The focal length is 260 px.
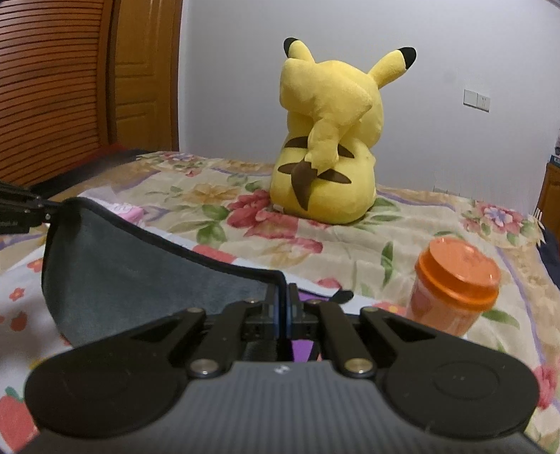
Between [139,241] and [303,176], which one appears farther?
[303,176]

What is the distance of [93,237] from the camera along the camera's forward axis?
0.617 feet

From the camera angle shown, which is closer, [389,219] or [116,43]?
[389,219]

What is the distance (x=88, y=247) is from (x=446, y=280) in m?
0.29

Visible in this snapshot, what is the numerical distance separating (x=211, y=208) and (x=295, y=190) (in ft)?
0.68

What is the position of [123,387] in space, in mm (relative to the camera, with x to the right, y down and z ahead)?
(-34, 35, 42)

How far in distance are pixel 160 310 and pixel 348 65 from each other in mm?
582

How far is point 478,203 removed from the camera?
671 millimetres

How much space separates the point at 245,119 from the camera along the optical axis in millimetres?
1634

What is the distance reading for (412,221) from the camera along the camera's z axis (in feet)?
1.90

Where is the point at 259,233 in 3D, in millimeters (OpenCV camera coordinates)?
(-41, 12, 514)

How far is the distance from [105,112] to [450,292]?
3.547ft

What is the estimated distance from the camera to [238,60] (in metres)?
1.46

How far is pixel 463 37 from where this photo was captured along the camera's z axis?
0.90 meters

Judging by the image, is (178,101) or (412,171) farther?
(178,101)

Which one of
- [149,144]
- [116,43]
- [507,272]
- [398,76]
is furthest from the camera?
[149,144]

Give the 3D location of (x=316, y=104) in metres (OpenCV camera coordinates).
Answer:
(0.068, -0.232, 0.456)

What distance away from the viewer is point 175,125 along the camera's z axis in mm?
1777

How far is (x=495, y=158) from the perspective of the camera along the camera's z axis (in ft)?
3.64

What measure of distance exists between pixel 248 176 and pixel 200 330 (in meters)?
0.76

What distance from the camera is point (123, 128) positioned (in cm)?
138.4

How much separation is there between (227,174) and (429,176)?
116.5 cm

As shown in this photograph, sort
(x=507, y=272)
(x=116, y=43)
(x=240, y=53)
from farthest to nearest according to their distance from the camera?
(x=240, y=53)
(x=116, y=43)
(x=507, y=272)
